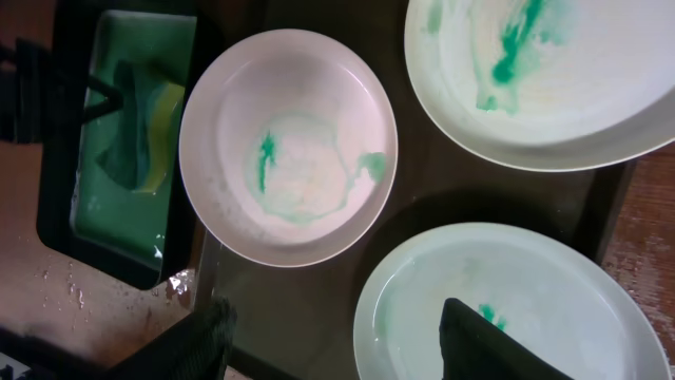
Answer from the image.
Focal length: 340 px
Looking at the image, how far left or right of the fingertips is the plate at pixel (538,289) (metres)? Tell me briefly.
About 0.135 meters to the right, I think.

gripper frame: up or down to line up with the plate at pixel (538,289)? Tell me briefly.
Move down.

